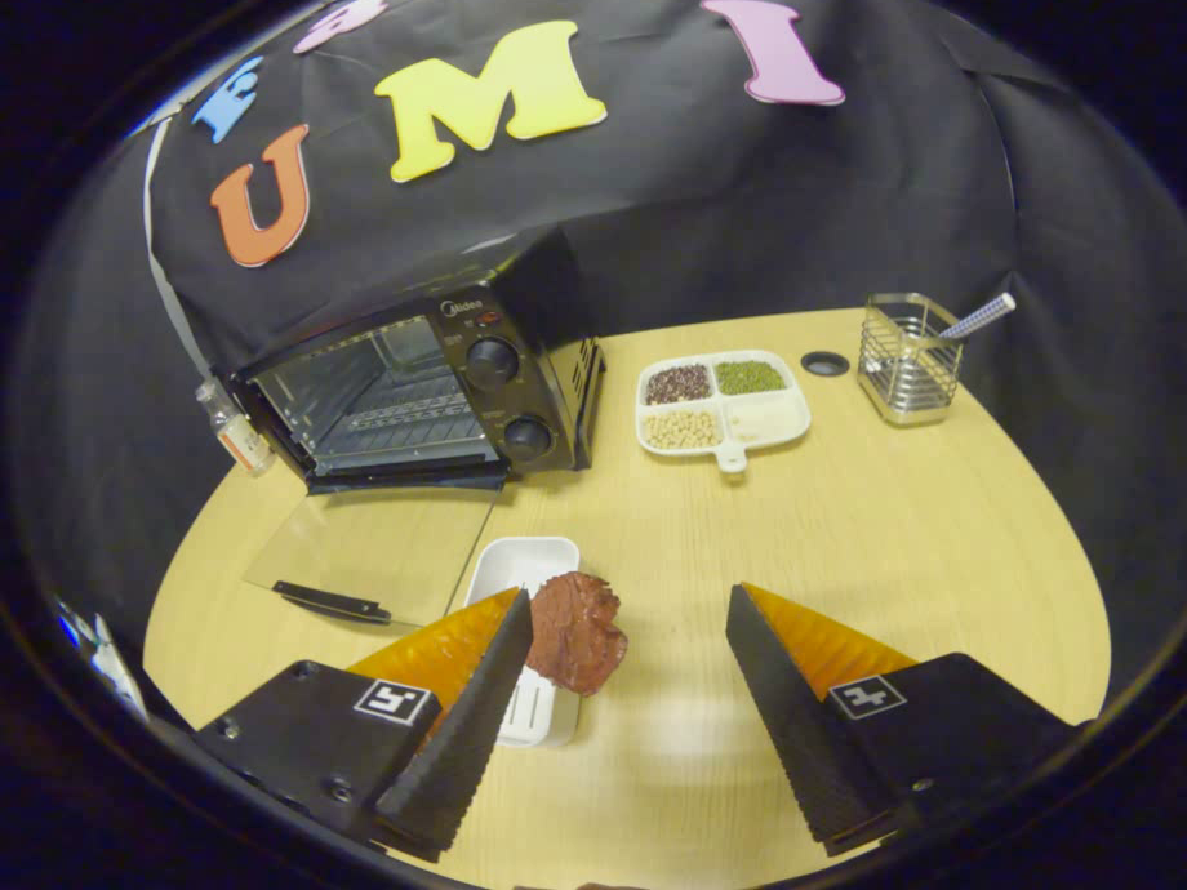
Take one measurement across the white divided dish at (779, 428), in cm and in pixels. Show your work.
Real size ≈ 16.0 cm
Opposite edges: (635, 426), (807, 401)
Apparent size = √((807 - 635)² + (426 - 401)²) = 174 px
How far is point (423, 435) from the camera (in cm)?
36.7
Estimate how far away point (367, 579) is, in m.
0.28
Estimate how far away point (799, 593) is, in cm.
22.8
